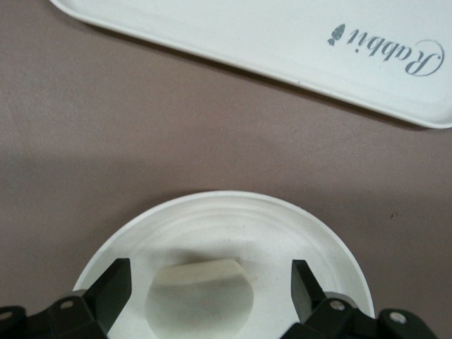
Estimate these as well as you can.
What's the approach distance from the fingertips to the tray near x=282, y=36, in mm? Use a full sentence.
Measured along the approach axis, the fingertips are short of the tray near x=282, y=36 by 30 mm.
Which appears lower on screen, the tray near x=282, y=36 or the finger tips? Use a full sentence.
The finger tips are lower in the photo.
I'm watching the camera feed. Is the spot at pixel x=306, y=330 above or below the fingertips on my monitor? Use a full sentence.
The spot at pixel x=306, y=330 appears below the fingertips in the 2D image.
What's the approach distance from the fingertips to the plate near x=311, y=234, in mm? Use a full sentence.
Measured along the approach axis, the fingertips are short of the plate near x=311, y=234 by 19 mm.
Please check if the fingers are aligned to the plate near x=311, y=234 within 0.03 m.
No.
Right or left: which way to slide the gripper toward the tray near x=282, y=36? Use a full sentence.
With the gripper as reference, the tray near x=282, y=36 sits to the right.
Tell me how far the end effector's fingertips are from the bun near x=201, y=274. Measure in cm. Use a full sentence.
The distance separating the bun near x=201, y=274 from the fingertips is 0.6 cm.
